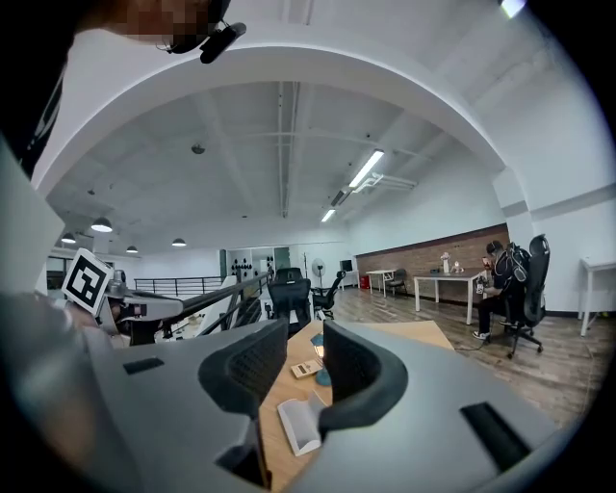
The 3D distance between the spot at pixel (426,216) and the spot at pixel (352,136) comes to 230 cm.
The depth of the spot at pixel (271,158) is 270 cm.
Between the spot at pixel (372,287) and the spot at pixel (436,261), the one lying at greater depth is the spot at pixel (372,287).
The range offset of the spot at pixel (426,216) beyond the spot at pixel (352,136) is 49 cm.
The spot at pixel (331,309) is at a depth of 333 cm.
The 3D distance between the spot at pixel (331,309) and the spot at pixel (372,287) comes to 219 cm.
